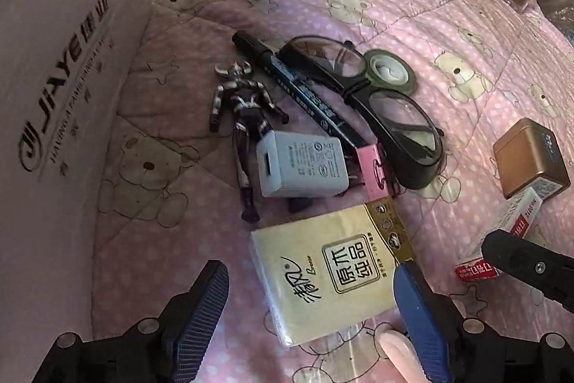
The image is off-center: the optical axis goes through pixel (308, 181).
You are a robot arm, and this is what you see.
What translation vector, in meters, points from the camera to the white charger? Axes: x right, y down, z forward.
(-0.006, -0.009, 0.147)
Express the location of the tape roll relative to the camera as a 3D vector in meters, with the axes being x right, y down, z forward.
(0.064, -0.097, 0.238)
